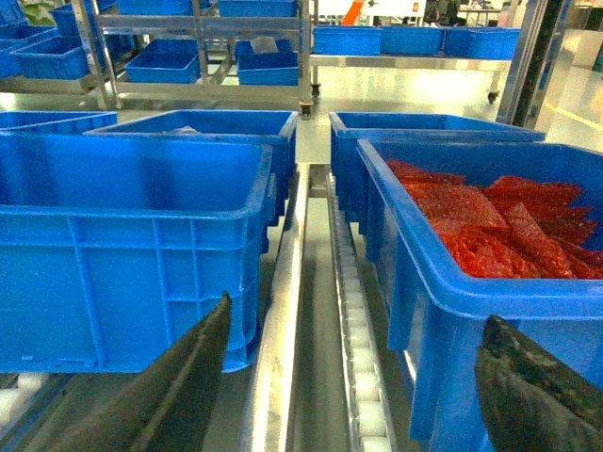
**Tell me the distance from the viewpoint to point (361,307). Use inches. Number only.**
19

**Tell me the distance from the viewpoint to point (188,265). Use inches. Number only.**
12

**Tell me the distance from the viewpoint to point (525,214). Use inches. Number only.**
19

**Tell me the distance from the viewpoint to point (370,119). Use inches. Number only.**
38

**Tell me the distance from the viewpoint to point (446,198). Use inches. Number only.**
21

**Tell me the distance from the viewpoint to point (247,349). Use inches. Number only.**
14

